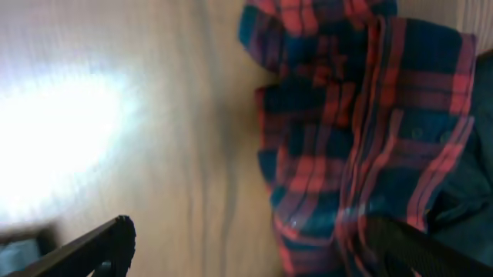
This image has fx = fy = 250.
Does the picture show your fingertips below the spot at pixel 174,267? No
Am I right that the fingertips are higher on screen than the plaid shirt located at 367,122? No
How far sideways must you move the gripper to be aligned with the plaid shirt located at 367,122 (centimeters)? Right 9.5 centimeters
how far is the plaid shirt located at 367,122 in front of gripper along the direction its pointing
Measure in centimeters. 11.3 centimeters
